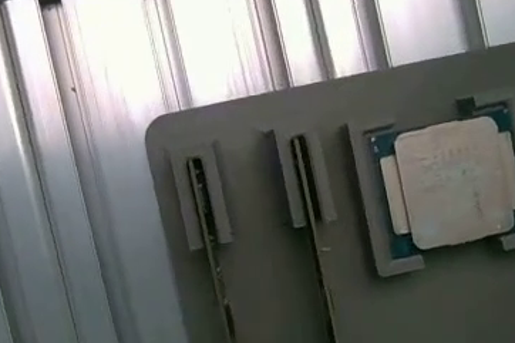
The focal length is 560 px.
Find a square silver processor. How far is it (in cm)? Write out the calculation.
Position in the image: (450, 175)
Endpoints: (439, 124), (464, 242)
Size in pixels = sqrt((464 - 439)^2 + (242 - 124)^2) = 121 px
Real size: about 4.3 cm
Depth = focal length * real size / size in pixels = 560 * 4.3 / 121 = 19.9 cm
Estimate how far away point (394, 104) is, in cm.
21.2
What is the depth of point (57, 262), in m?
0.22
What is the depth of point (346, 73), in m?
0.22
